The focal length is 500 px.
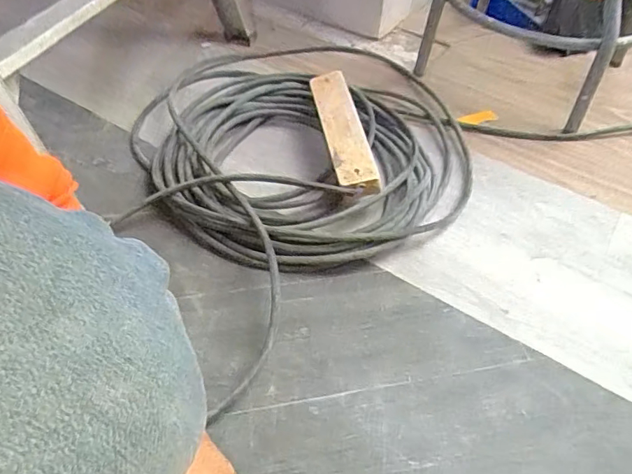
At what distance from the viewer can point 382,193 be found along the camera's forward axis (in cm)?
69.7

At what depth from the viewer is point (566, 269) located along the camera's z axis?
0.669m

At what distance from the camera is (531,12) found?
1184mm

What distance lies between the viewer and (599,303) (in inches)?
24.97

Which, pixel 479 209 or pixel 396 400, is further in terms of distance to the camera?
pixel 479 209

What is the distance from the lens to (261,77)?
0.904 metres

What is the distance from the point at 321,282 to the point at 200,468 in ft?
1.255

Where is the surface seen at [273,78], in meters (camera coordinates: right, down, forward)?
(-0.074, -0.278, 0.884)

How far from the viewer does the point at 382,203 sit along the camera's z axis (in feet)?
2.317

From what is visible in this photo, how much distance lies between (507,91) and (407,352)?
0.673 metres

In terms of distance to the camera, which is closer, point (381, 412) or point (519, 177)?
point (381, 412)

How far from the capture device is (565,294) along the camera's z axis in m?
0.641

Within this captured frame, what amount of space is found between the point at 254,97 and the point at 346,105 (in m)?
0.163

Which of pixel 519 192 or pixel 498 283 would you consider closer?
pixel 498 283

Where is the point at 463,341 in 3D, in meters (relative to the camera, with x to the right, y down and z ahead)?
(0.170, 0.121, 0.583)

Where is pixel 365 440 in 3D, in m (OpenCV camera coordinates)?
(0.049, 0.203, 0.503)

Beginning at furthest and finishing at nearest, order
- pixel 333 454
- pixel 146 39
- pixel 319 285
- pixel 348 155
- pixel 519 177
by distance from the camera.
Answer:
1. pixel 146 39
2. pixel 519 177
3. pixel 348 155
4. pixel 319 285
5. pixel 333 454

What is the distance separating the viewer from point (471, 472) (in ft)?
1.602

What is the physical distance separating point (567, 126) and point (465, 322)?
0.456 meters

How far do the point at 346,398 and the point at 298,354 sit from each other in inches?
2.86

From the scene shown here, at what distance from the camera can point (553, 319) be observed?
612 millimetres

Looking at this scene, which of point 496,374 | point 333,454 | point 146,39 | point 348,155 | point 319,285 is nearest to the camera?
point 333,454

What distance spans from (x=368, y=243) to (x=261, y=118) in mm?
324
